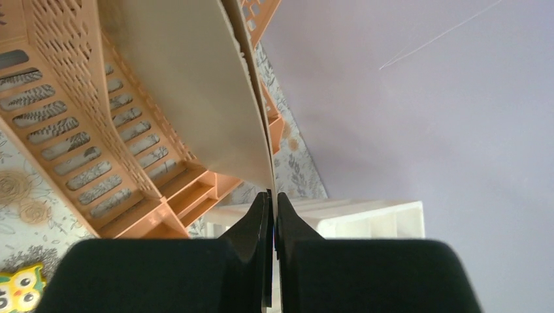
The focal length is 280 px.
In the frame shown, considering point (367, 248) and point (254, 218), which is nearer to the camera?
point (367, 248)

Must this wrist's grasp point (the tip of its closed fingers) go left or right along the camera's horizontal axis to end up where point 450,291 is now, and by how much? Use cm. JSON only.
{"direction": "right", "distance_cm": 2.1}

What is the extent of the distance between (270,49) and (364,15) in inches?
8.69

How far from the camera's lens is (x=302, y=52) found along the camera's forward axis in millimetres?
534

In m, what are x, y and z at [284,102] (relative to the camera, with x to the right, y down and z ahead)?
(0.014, -0.129, 0.627)

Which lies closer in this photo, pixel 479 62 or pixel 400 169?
pixel 479 62

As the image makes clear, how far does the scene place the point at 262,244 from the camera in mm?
78

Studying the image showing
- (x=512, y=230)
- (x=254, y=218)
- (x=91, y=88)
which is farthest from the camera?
(x=512, y=230)

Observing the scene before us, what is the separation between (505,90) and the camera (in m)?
0.350

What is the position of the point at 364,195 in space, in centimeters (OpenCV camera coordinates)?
(18.6, 7.9, 60.9)

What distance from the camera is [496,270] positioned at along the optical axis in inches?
18.98

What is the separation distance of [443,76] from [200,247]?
1.471 feet

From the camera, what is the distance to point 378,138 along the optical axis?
51.2 cm

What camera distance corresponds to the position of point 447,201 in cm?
48.1

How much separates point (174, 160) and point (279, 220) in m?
0.393

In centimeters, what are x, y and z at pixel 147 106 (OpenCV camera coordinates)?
(-20.3, -8.2, 43.4)

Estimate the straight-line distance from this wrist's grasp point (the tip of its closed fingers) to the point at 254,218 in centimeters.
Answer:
4.8

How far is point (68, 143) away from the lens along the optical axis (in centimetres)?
37.3

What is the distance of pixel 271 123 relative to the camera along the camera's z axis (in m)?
0.485

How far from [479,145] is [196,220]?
0.433m

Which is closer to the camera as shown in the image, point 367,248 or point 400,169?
point 367,248

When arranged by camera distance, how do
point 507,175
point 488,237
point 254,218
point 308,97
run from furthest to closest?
point 308,97
point 488,237
point 507,175
point 254,218

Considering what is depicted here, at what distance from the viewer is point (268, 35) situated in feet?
1.881

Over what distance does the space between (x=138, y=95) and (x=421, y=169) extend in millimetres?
481

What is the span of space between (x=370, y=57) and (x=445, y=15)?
11.7 cm

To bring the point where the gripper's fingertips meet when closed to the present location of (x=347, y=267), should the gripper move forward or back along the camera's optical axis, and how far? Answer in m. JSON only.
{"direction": "back", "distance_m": 0.117}

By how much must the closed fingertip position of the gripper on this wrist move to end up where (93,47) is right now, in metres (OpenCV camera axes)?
(-0.147, -0.110, 0.076)
